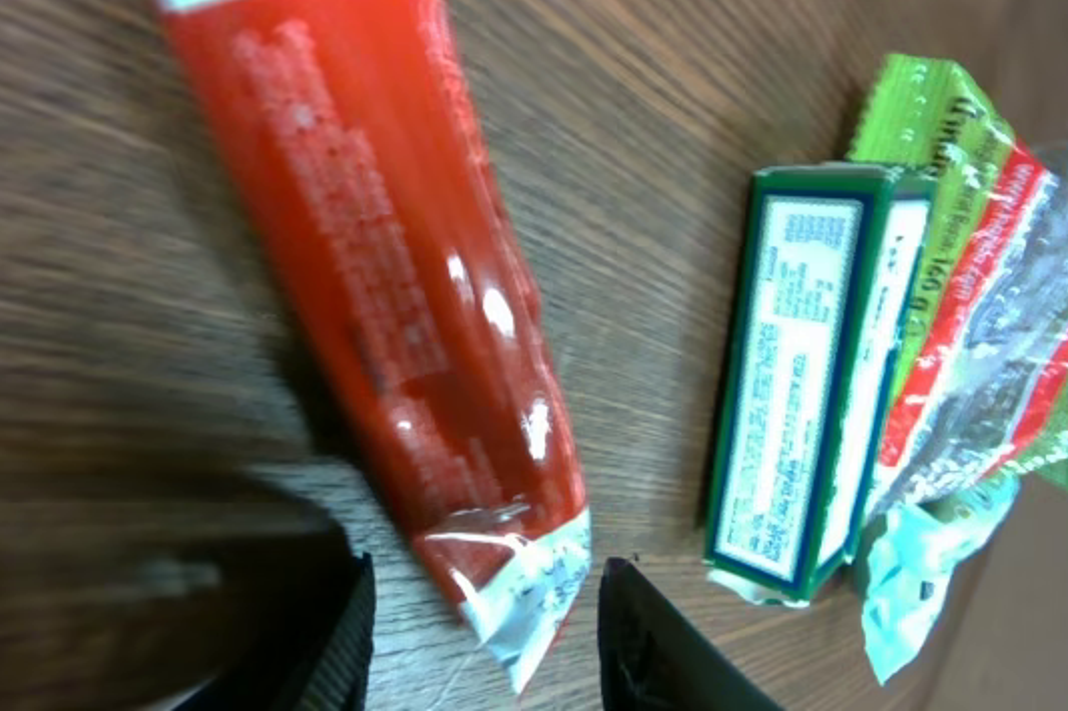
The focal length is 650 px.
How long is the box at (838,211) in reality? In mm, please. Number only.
93
